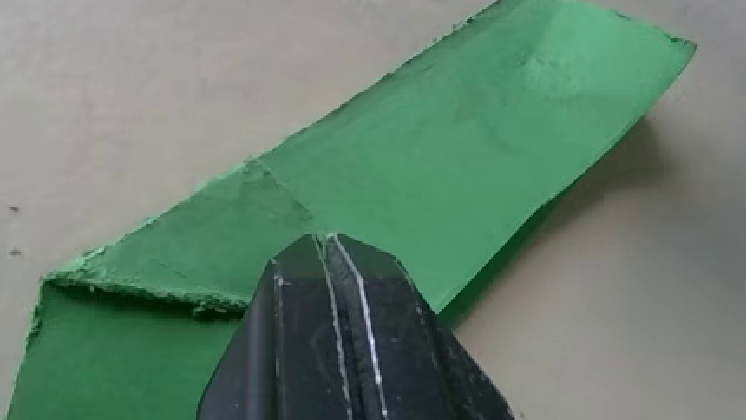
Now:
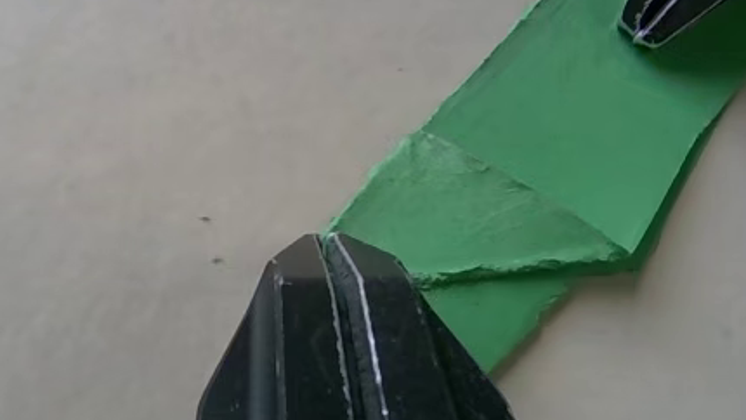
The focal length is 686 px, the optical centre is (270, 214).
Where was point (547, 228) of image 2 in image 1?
hidden
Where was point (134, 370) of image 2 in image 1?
out of view
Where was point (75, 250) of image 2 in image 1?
out of view
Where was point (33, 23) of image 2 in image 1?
out of view
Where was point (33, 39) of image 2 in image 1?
out of view
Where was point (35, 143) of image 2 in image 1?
out of view
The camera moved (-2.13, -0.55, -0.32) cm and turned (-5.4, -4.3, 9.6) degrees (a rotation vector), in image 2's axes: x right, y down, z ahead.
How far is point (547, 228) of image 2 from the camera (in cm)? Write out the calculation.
In image 1: hidden, so can't triangulate
Estimated depth ~ 10.9 cm
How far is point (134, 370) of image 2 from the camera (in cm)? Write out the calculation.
In image 1: out of view, so can't triangulate
Estimated depth ~ 10.0 cm
